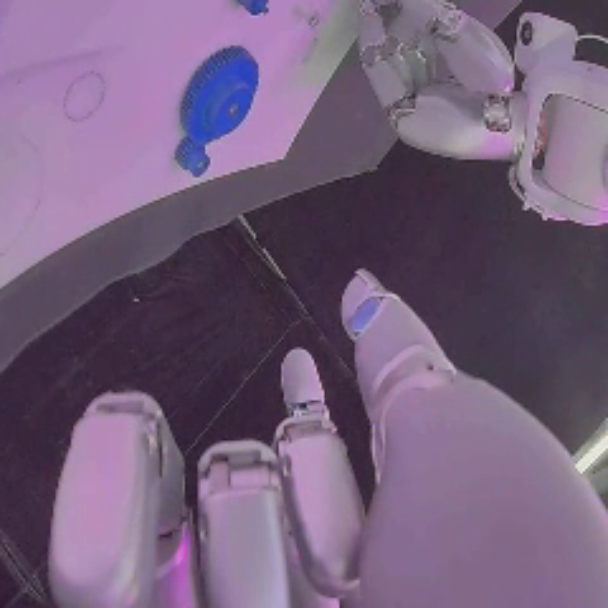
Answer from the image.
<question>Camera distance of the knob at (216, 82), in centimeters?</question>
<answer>22.2 cm</answer>
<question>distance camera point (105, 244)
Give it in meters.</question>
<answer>0.260 m</answer>
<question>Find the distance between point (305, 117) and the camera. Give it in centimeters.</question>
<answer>38.3 cm</answer>
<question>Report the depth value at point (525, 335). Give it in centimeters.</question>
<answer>89.0 cm</answer>
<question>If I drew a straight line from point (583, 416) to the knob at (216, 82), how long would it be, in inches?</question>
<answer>48.5 in</answer>
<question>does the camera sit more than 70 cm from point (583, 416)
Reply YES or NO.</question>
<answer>YES</answer>
